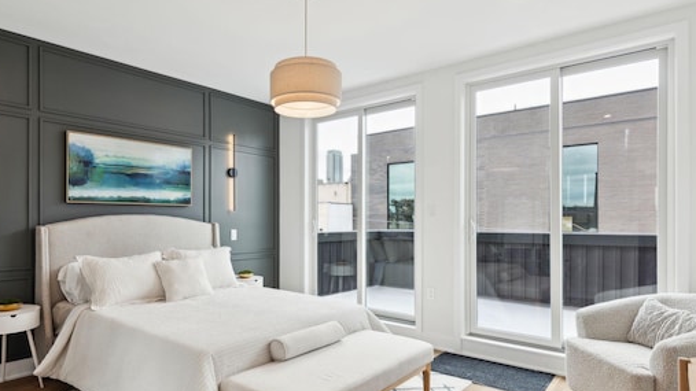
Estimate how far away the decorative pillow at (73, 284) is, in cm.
337.3
